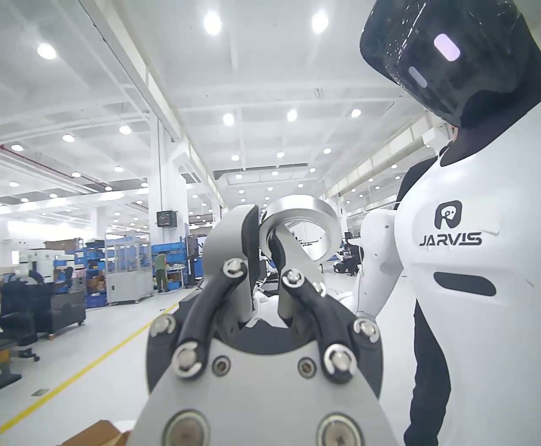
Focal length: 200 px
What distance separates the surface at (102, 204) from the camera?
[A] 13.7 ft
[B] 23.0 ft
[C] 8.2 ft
B
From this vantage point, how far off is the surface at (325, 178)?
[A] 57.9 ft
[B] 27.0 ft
B
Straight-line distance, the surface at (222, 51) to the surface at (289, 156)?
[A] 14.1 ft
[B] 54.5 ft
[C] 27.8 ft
A
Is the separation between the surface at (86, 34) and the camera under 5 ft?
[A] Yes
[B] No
B
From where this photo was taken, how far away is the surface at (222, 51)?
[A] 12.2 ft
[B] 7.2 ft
A
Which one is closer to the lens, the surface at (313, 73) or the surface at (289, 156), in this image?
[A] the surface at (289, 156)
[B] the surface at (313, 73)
B
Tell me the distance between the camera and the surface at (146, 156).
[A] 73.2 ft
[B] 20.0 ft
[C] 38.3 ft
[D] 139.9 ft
B
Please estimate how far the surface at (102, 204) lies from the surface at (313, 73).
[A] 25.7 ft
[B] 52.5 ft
A
